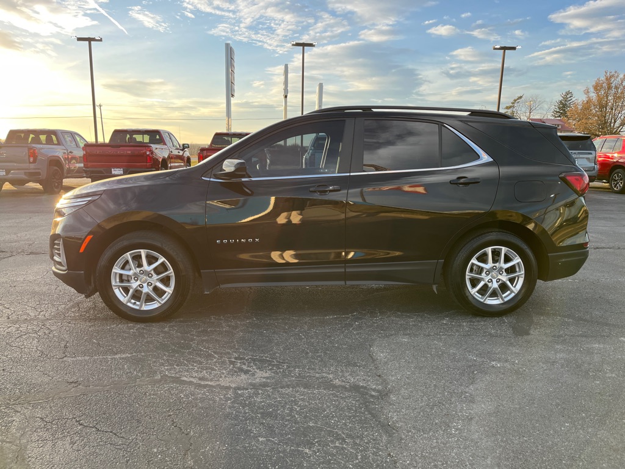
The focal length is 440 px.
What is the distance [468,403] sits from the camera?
2.67 metres

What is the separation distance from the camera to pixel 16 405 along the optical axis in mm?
2639

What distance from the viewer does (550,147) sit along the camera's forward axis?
13.3ft

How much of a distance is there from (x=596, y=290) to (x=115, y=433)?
4.88 m

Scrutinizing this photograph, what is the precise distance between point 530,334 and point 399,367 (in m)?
1.36

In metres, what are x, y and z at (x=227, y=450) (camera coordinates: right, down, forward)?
(-0.43, 1.09, 2.24)

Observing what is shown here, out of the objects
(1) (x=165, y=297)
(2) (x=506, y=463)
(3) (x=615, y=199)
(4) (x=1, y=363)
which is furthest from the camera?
(3) (x=615, y=199)

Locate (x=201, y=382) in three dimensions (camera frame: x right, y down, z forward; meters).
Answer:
(-0.73, 0.97, 2.91)

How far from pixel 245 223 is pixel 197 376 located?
1318mm

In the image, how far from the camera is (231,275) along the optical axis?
386 centimetres

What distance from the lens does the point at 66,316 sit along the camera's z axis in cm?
407

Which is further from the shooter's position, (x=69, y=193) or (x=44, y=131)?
(x=44, y=131)

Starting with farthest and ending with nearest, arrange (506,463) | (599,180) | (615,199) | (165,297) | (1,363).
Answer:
1. (599,180)
2. (615,199)
3. (165,297)
4. (1,363)
5. (506,463)

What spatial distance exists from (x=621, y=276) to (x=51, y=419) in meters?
6.03

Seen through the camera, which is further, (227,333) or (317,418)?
(227,333)

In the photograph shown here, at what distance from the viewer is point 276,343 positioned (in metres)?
3.48

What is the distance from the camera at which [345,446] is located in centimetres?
227

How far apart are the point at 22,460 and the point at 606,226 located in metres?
10.4

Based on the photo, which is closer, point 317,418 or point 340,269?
point 317,418

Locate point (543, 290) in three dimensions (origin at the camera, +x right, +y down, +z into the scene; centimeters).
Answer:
(254, 62, 488)

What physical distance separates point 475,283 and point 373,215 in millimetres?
1192

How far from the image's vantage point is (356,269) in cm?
388

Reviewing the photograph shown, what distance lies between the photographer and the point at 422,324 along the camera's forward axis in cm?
389
